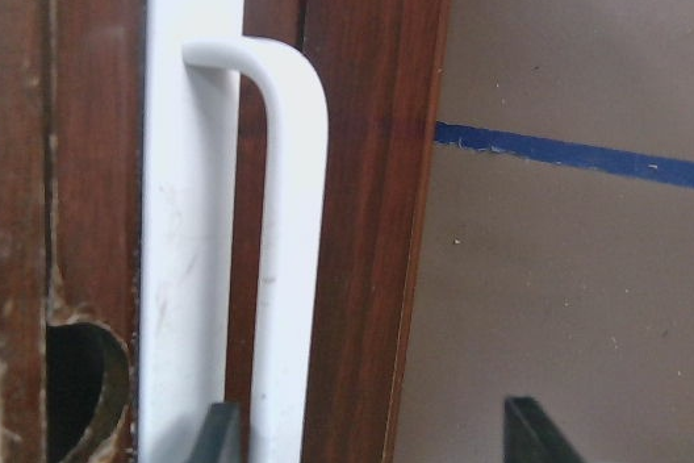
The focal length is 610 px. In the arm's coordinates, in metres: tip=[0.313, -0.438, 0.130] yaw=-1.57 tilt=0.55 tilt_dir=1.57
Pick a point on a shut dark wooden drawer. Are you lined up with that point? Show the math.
Shut dark wooden drawer: at (360, 150)
Spot straight below the gripper: (507, 305)
Error right in the image ≈ -0.034 m
Error up in the image ≈ 0.071 m
Image right, in the arm's axes = (cos(yaw), sin(yaw)) = (cos(-1.57), sin(-1.57)) = (0.001, -1.000)
Image up, in the arm's axes = (-sin(yaw), cos(yaw)) = (1.000, 0.001)
Move = error right * image right + error up * image up = -0.034 * (0.001, -1.000) + 0.071 * (1.000, 0.001) = (0.071, 0.034) m
Goal = tip + move = (0.313, -0.438) + (0.071, 0.034) = (0.384, -0.404) m
Length of the move = sqrt(0.071^2 + 0.034^2) = 0.079 m
Lined up (within 0.02 m)? 0.079 >= 0.02, so no
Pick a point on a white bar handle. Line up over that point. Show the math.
White bar handle: at (288, 283)
Spot straight below the gripper: (507, 305)
Error right in the image ≈ -0.003 m
Error up in the image ≈ 0.044 m
Image right, in the arm's axes = (cos(yaw), sin(yaw)) = (cos(-1.57), sin(-1.57)) = (0.001, -1.000)
Image up, in the arm's axes = (-sin(yaw), cos(yaw)) = (1.000, 0.001)
Move = error right * image right + error up * image up = -0.003 * (0.001, -1.000) + 0.044 * (1.000, 0.001) = (0.044, 0.003) m
Goal = tip + move = (0.313, -0.438) + (0.044, 0.003) = (0.357, -0.435) m
Length of the move = sqrt(0.044^2 + 0.003^2) = 0.044 m
Lined up to begin with (within 0.02 m)? 0.044 >= 0.02, so no
